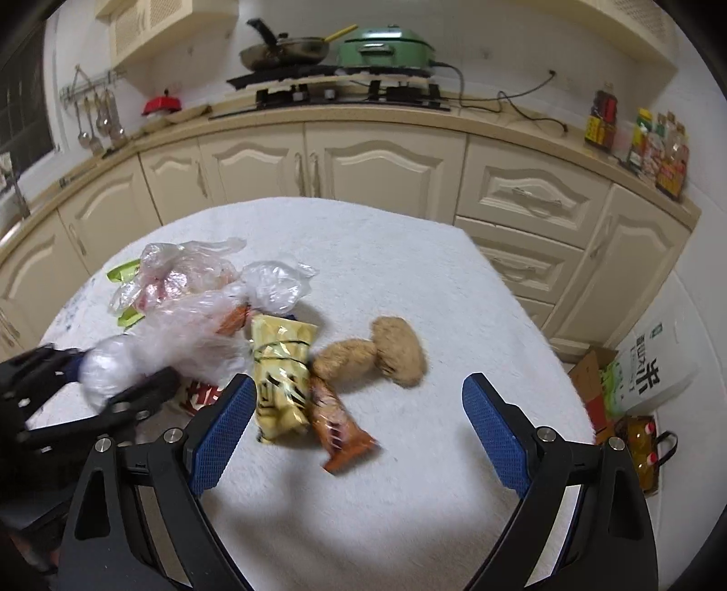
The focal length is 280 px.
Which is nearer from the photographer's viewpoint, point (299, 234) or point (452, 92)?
point (299, 234)

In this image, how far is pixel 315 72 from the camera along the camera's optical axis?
0.613 m

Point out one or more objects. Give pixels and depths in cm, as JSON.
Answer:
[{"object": "yellow snack packet", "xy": [280, 378], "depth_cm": 13.3}, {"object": "orange wrapper", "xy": [339, 425], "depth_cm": 13.0}]

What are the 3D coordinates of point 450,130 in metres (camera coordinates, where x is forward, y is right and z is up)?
(0.511, 0.208, 0.372)

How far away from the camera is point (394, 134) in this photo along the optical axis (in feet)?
1.839

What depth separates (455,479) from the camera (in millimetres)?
116

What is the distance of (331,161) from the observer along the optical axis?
0.654 m

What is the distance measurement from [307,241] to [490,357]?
194 mm

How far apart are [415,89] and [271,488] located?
98.1 cm

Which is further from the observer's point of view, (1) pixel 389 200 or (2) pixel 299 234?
(1) pixel 389 200

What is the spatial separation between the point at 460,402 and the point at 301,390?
0.091m

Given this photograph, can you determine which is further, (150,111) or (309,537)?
(150,111)

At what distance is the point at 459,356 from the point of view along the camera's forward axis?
0.557 ft

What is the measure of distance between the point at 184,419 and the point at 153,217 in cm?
128.1

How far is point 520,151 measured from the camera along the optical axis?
0.483 metres

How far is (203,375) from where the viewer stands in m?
0.142

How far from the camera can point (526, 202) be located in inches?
22.13

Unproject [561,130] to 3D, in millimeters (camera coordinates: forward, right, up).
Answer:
(700, 779, 640)
